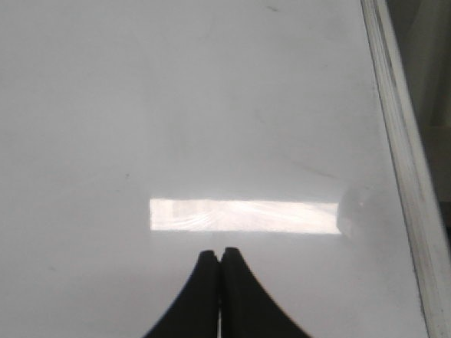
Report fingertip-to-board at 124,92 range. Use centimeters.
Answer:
about 19.4 centimetres
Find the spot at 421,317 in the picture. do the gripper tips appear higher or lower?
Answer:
higher
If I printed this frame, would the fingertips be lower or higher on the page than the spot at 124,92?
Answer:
lower
